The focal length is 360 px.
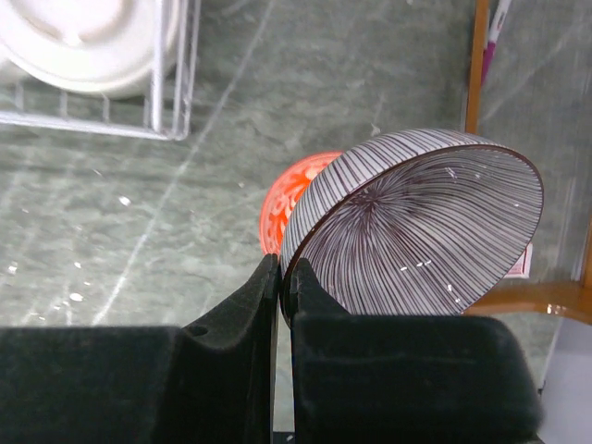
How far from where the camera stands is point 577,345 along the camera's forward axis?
0.45 m

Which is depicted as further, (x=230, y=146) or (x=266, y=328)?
(x=230, y=146)

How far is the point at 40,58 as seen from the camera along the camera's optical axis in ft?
0.64

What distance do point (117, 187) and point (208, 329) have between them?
10.52 inches

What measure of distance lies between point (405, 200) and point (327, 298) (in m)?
0.10

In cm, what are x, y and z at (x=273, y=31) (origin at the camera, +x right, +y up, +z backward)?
(-2.5, 15.5, -30.0)

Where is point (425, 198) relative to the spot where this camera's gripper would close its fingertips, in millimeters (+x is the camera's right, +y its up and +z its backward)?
(64, 27, -31)

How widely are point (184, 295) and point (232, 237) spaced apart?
69mm

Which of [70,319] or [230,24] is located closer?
[230,24]

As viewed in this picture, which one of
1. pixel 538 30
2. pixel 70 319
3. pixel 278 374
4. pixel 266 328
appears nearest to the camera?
pixel 278 374

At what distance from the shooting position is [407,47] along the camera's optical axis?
0.32 m

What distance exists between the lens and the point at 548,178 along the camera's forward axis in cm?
37.8

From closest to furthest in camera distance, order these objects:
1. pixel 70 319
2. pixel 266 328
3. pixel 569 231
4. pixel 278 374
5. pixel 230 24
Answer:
pixel 278 374 < pixel 266 328 < pixel 230 24 < pixel 70 319 < pixel 569 231

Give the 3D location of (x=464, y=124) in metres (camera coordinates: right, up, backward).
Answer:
(0.157, 0.092, -0.350)

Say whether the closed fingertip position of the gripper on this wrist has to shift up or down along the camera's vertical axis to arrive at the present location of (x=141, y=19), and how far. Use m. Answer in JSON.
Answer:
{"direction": "up", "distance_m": 0.127}

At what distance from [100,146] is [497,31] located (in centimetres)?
35.8

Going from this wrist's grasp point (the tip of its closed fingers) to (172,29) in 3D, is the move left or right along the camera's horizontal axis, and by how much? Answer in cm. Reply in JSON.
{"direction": "left", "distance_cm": 7.3}

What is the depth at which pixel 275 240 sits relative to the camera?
0.905 feet

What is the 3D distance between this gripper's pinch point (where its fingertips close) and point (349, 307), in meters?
0.05

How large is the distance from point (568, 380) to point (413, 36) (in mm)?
458

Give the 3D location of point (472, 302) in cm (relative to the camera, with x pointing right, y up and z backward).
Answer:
(8.4, -4.2, -18.0)

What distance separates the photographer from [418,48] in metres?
0.33

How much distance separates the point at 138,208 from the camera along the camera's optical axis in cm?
30.7

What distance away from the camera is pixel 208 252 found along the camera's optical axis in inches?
12.82

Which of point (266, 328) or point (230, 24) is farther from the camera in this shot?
point (230, 24)

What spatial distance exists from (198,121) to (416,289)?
220mm

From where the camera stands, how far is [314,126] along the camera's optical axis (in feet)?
1.06
